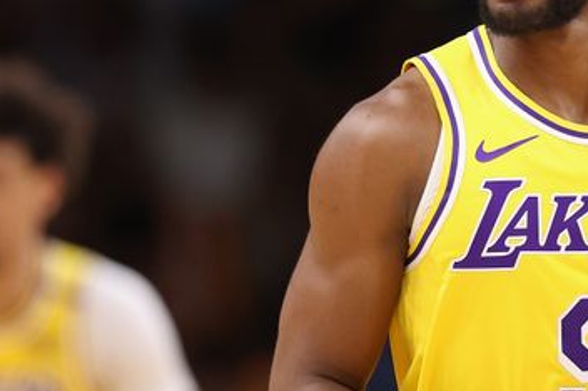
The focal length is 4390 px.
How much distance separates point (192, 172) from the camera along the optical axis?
21137 millimetres

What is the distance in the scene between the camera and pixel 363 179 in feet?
26.4

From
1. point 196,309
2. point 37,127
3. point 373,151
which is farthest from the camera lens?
point 196,309

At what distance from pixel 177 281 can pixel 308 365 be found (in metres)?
12.4

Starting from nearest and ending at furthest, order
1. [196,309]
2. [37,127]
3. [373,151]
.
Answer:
[373,151] < [37,127] < [196,309]

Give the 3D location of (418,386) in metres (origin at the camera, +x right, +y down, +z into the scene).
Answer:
(0.24, 0.36, 8.34)

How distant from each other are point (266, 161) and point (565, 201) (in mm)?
13161

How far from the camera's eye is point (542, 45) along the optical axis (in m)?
8.53

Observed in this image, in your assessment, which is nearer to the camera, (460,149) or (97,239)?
(460,149)

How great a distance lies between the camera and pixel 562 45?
8.51m

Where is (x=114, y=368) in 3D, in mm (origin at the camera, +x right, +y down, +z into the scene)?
(-578, 557, 14174)

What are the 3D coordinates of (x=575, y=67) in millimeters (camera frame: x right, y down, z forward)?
(548, -249, 8539)

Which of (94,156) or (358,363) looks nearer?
(358,363)

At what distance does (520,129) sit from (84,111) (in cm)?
708

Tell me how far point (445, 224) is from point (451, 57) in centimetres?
57

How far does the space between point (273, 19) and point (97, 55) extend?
1.06m

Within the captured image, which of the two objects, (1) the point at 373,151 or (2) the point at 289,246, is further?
(2) the point at 289,246

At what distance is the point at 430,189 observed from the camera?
811cm

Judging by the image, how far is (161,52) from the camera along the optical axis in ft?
69.1

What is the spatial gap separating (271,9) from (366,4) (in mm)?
518

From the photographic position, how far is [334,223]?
319 inches

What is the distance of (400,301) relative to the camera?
834 cm

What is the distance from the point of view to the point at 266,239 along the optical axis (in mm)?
21332
